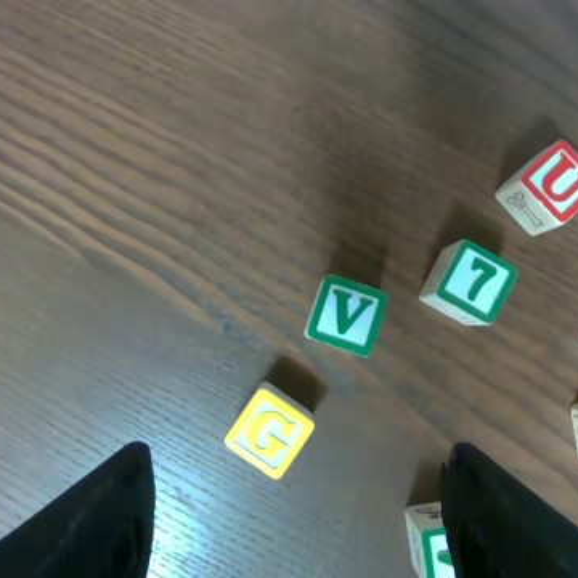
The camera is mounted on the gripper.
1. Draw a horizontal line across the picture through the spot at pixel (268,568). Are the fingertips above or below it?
above
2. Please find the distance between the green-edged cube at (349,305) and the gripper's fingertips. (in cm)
14.2 cm
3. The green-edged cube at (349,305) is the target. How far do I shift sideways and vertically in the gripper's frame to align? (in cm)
2.5 cm to the right; 3.7 cm down
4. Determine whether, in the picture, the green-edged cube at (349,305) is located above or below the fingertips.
above
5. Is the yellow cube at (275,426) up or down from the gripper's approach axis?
down
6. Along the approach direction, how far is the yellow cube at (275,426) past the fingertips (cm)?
10.8 cm
